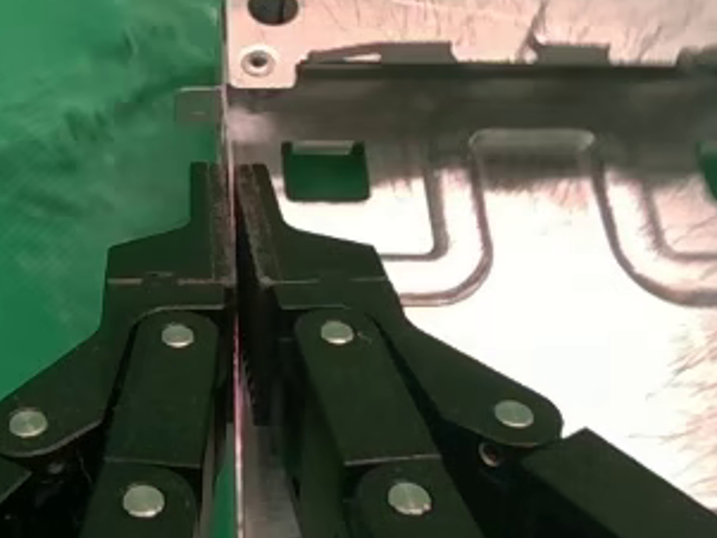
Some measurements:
Say the depth of the spot at 134,136. (in inches) Tell me briefly.
=> Looks like 6.3 inches.
Work out how far the spot at 148,86 is from the camera's viewpoint. (in inches) Tell me briefly.
=> Around 6.3 inches.
Along the viewing direction, how far away is the spot at 22,65 in inches? Tell me briefly.
=> Somewhere near 6.1 inches.
From this vantage point, how far off is the spot at 170,60 in inches? Tell me briefly.
=> Roughly 6.3 inches.
How far from the camera would you say the spot at 60,227 is in inches? Answer in a sentence.
=> I'd estimate 6.2 inches.
What is the Euclidean distance between the spot at 148,86 and the spot at 22,65 in inches? Tell me briefly.
=> About 0.8 inches.
Is the spot at 110,48 more distant from the camera than 10 inches? Reply YES or NO.
=> NO
How far is the spot at 41,127 from where the picture was taken in inches? Answer in a sentence.
=> That's 6.1 inches.
